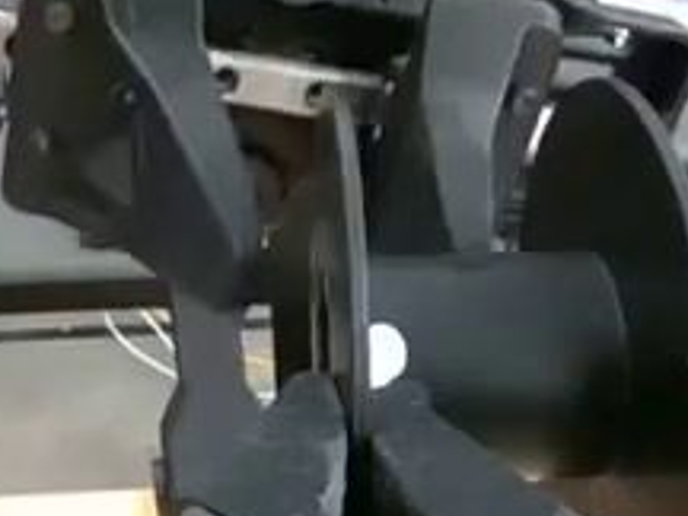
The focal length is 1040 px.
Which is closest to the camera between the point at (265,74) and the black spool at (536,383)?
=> the black spool at (536,383)
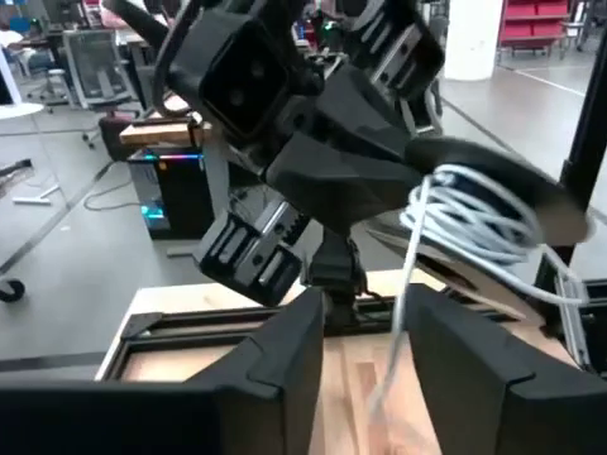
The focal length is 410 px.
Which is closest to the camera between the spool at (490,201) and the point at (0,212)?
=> the spool at (490,201)
